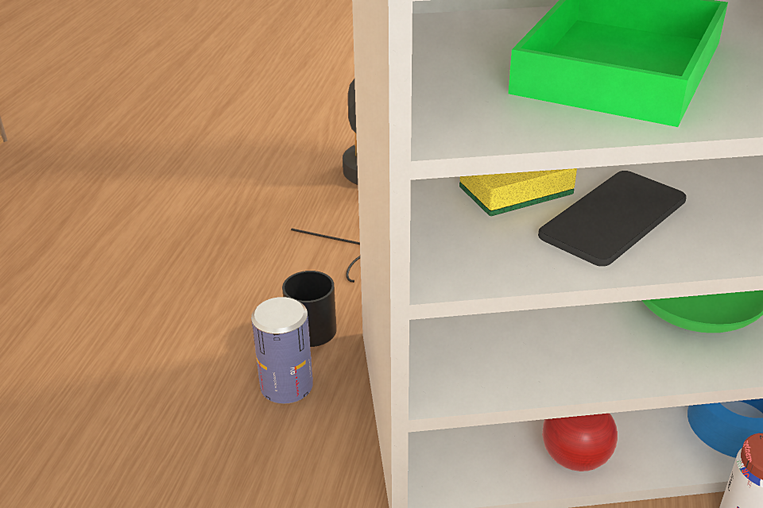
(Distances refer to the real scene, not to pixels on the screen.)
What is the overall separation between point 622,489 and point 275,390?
1.363 ft

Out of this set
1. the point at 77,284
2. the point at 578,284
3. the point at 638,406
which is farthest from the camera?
the point at 77,284

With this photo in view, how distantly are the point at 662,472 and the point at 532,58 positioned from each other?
49.8 centimetres

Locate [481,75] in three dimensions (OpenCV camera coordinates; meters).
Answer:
(0.091, -0.164, 0.798)

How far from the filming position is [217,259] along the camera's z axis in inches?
52.08

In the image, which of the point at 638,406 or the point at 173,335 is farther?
the point at 173,335

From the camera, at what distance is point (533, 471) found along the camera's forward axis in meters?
0.964

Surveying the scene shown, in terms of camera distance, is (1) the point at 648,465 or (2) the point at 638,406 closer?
(2) the point at 638,406

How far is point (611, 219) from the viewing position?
0.843 m

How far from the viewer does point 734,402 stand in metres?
1.047

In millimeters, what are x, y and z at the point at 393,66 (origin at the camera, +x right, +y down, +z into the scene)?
(8, -134, 623)

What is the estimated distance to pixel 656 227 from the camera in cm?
84.6

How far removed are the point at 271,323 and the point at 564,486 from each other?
0.375 metres

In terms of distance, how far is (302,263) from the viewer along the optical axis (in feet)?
4.310

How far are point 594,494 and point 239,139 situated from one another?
0.976 meters

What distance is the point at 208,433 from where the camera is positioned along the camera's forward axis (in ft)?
3.402

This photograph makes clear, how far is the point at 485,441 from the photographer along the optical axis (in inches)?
39.38
